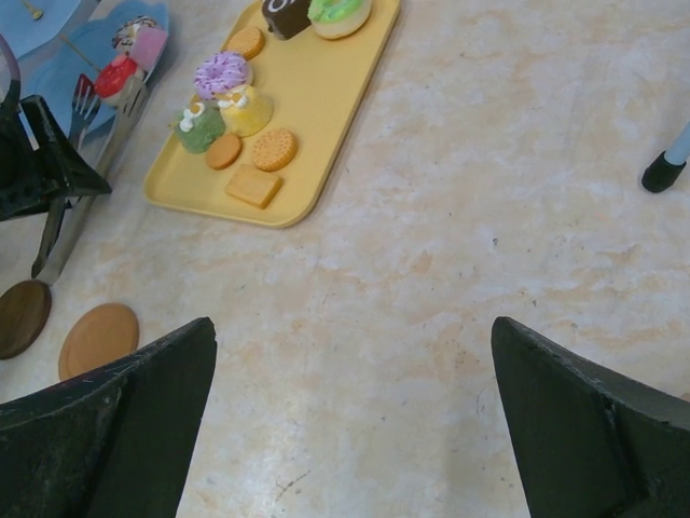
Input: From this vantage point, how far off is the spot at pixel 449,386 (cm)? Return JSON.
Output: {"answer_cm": 31.7}
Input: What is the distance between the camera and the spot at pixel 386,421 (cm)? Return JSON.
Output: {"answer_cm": 32.3}
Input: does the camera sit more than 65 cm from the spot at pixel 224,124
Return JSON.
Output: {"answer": false}
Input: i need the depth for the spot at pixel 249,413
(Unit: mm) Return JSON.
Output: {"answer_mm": 366}
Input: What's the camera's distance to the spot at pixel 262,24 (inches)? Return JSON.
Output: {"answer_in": 23.0}
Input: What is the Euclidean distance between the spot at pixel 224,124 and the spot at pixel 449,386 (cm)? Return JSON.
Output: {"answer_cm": 37.0}
